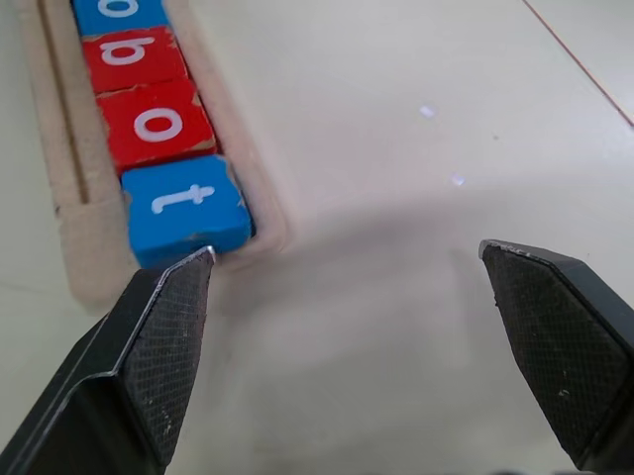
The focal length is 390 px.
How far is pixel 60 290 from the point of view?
100mm

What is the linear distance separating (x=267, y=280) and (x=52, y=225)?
6.2 centimetres

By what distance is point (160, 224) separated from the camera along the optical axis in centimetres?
10.0

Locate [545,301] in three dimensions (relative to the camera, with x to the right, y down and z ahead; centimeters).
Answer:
(4.6, 1.3, 7.6)

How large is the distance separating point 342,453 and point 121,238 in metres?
0.079

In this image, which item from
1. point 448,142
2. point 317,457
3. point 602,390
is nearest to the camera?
point 602,390

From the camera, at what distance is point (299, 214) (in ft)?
0.392

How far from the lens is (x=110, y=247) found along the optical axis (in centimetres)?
10.5

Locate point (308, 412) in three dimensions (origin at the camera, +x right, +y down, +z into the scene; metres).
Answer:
(-0.001, 0.043, 0.094)

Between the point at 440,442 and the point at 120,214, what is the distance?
0.337 ft

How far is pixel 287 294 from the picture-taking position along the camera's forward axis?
0.108 m

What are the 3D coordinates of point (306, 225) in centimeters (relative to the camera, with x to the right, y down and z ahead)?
(-0.2, -0.4, 11.8)

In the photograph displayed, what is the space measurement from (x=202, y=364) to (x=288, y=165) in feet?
0.218

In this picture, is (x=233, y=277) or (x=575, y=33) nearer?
(x=233, y=277)

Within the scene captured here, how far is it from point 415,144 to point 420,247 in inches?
1.62

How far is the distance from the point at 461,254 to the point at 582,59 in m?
0.126

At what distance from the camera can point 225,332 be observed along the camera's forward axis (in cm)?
10.1

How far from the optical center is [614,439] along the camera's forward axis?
0.060 meters

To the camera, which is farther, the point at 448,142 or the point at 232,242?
the point at 448,142

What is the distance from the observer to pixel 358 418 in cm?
9.5

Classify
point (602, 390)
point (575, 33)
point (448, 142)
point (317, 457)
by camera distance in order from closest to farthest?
1. point (602, 390)
2. point (317, 457)
3. point (448, 142)
4. point (575, 33)

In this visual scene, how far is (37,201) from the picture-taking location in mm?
112

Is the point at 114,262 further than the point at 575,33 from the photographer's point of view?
No
